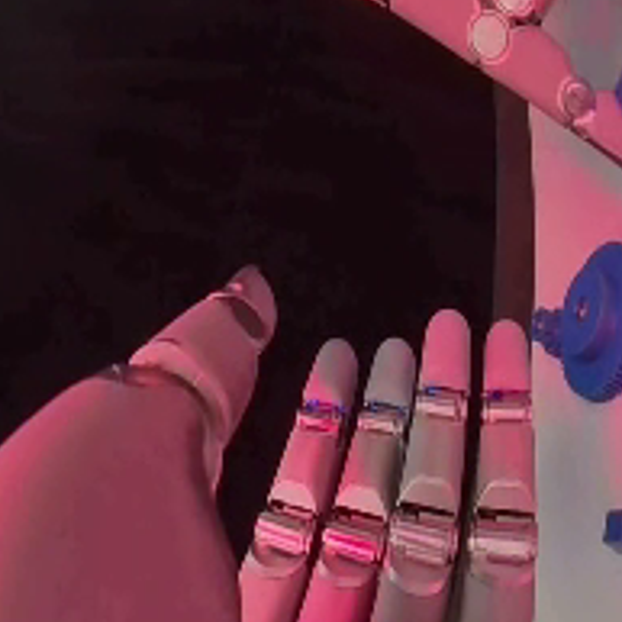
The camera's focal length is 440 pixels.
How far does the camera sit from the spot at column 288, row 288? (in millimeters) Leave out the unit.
642
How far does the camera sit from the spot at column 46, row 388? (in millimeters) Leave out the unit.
564
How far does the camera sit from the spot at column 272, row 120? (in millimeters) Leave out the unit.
732
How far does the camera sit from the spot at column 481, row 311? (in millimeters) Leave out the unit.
649
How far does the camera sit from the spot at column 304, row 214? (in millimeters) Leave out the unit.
682
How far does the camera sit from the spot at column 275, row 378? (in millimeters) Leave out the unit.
597
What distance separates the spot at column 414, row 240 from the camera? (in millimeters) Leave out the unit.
680
